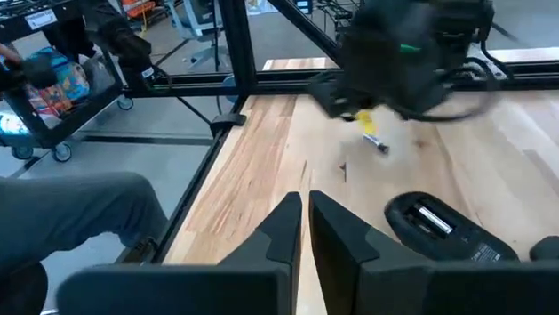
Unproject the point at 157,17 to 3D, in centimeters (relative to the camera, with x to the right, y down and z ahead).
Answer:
(-155.2, -178.5, 364.2)

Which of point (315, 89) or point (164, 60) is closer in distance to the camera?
point (315, 89)

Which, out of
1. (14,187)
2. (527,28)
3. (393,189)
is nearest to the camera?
(393,189)

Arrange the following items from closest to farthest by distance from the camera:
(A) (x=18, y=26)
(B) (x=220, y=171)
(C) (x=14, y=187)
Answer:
1. (B) (x=220, y=171)
2. (C) (x=14, y=187)
3. (A) (x=18, y=26)

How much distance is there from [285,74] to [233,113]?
0.472 ft

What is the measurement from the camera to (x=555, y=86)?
1.518 feet

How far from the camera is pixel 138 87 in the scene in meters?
0.578

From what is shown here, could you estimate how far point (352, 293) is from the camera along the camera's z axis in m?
0.061

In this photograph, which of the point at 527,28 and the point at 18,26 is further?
the point at 527,28

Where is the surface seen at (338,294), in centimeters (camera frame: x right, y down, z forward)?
(1.4, 3.4, 7.1)

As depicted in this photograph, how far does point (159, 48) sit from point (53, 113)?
1.517 m

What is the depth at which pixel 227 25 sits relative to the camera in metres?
0.476

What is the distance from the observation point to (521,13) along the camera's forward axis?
2865mm

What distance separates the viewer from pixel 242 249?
0.208ft

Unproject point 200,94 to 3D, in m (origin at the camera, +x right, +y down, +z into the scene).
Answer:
(-0.159, -0.126, 0.579)

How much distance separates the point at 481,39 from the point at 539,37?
108.90 inches

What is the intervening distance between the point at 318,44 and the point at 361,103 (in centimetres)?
20.7

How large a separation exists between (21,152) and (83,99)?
51.2 cm

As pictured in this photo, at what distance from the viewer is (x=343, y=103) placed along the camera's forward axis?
327mm

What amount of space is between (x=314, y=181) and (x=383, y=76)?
15.7cm

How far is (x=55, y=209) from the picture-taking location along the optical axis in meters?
0.603

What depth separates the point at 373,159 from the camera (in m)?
0.381

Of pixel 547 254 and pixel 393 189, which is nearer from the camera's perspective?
pixel 547 254
